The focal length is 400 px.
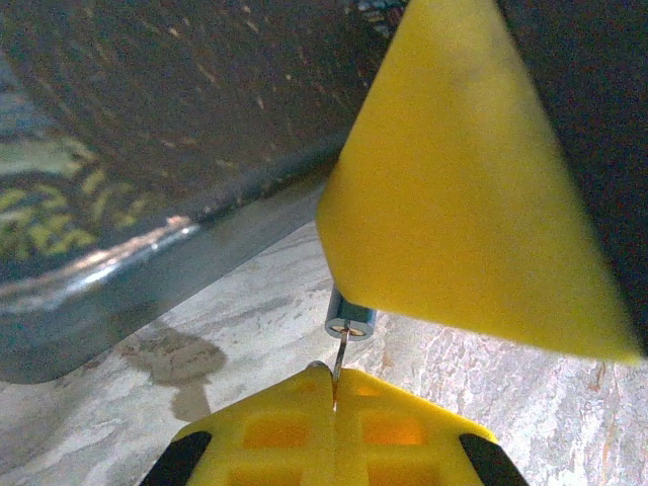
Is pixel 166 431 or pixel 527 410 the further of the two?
pixel 527 410

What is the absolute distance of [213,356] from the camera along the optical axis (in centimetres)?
10.5

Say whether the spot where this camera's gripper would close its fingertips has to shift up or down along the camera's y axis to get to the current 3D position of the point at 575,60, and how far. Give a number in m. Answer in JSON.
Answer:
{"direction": "up", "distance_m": 0.049}

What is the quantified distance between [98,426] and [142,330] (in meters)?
0.02

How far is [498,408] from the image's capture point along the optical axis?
15.2 centimetres

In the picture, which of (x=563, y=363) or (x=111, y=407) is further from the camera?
(x=563, y=363)

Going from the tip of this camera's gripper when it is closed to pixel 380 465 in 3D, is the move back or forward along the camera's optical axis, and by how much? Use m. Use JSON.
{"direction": "back", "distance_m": 0.035}

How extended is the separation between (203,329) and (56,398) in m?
0.04

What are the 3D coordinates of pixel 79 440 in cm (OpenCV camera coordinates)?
(-5.4, 4.2, 8.4)

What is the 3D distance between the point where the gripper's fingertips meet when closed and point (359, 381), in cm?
1.3

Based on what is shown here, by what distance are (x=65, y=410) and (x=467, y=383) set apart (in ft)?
0.42

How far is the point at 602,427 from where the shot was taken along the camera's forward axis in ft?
0.59

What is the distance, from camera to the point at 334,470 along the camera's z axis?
0.181 feet

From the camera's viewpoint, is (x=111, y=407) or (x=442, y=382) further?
(x=442, y=382)

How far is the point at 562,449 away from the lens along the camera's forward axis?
161mm

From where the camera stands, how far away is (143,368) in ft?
0.31

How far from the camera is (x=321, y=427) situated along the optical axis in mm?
66

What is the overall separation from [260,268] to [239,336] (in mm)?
22

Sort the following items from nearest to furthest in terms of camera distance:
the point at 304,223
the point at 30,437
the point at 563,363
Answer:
the point at 30,437 < the point at 304,223 < the point at 563,363

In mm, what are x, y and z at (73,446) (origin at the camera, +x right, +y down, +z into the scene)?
(-54, 43, 83)

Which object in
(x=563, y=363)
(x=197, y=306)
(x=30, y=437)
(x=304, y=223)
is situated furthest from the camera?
(x=563, y=363)

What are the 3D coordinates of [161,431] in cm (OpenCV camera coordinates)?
(-3.9, 4.4, 9.3)

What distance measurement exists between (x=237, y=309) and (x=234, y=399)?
0.02 metres

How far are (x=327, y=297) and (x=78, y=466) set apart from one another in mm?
77

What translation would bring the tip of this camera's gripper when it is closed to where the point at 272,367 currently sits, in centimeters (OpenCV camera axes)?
(-1.7, 0.0, 1.9)

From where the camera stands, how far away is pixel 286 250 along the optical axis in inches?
5.10

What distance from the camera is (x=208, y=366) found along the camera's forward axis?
0.340 feet
